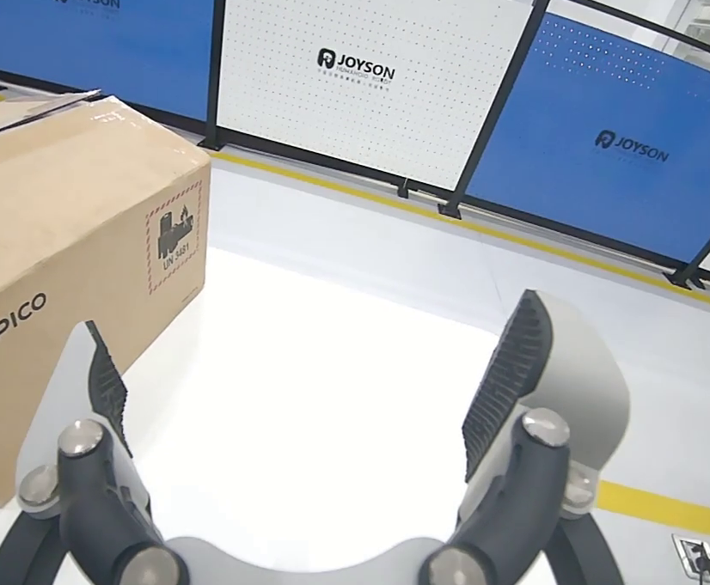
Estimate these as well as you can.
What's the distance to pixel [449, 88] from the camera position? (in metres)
2.161m

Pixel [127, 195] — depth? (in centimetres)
31.0cm

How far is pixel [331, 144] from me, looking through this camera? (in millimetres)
2390mm

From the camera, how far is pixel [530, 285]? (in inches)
78.2in

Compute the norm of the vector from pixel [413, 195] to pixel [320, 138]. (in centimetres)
64.0cm

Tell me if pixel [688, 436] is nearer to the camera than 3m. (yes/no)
yes

